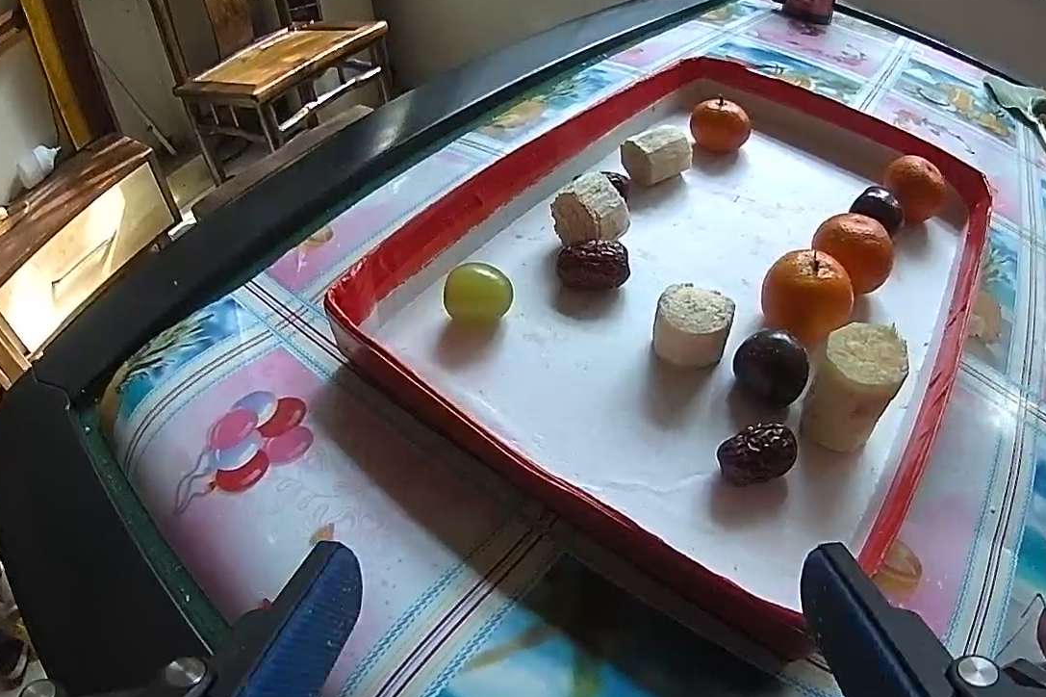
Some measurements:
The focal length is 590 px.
**Question:** Trimming one side off the image so that the larger orange at <851, 237> stays in, which side goes, the right or left?
**Answer:** Left.

**Question:** Which direction, as seen by the camera, would carry the green grape at <476, 294> toward the larger orange at <851, 237> rather than away from it: right or left?
**Answer:** Right.

